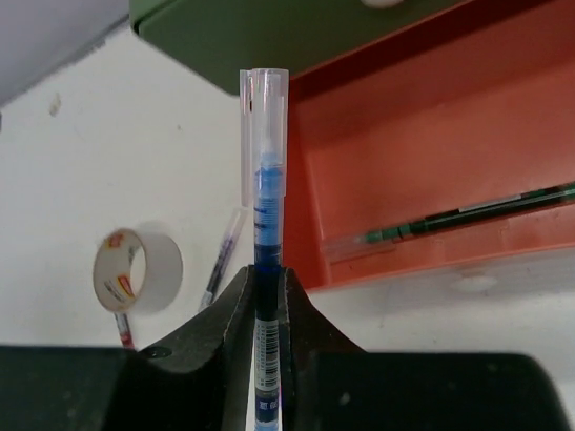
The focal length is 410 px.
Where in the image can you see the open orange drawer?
[454, 132]

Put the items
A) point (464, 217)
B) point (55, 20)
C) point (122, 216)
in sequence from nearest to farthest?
point (464, 217)
point (122, 216)
point (55, 20)

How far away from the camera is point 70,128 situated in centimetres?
56.9

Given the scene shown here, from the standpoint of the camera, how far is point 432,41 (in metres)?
0.243

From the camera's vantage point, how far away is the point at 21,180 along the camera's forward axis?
0.615 m

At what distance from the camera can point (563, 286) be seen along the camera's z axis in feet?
0.843

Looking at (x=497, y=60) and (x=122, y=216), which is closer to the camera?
(x=497, y=60)

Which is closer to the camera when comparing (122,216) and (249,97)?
(249,97)

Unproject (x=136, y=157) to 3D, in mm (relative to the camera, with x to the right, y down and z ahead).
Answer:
(-178, -69, 487)

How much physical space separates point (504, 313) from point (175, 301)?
299mm

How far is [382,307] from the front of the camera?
312 mm

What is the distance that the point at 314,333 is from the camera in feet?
0.284

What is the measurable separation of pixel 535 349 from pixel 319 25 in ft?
0.773

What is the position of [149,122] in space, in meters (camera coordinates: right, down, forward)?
(-0.161, -0.109, 0.486)

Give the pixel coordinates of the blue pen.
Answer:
(266,185)

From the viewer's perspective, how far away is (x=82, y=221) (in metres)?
0.519

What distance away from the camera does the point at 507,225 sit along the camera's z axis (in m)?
0.211

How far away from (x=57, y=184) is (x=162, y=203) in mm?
213

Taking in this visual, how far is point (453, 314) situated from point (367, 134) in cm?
14.1
